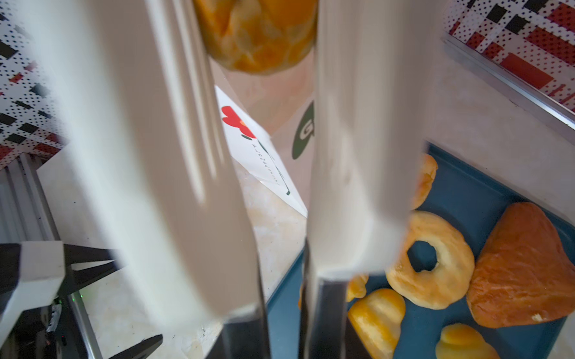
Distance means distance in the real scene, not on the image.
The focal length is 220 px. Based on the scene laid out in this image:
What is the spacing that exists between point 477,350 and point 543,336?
94 millimetres

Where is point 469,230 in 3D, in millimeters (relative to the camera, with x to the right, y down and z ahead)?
(238, 62, 292)

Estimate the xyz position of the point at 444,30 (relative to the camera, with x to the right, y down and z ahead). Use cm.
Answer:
(28.6, -25.5, 39.4)

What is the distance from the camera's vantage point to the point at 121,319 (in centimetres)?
34.2

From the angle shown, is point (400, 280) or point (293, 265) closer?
point (400, 280)

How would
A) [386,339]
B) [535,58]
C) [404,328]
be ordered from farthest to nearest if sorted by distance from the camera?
1. [535,58]
2. [404,328]
3. [386,339]

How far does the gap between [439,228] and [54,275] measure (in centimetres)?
36.0

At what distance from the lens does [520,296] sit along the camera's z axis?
23.9 cm

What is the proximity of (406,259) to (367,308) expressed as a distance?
72 millimetres

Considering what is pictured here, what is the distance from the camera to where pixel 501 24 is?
13.11 inches

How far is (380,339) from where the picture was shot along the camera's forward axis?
249mm

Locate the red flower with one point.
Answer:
(234, 120)

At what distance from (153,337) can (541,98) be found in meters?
0.592

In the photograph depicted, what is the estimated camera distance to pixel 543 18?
11.60 inches

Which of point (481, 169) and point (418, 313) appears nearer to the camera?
point (418, 313)

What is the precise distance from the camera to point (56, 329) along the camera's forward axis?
13.49 inches

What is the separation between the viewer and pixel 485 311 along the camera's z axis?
0.250 m

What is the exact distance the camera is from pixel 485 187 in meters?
0.301
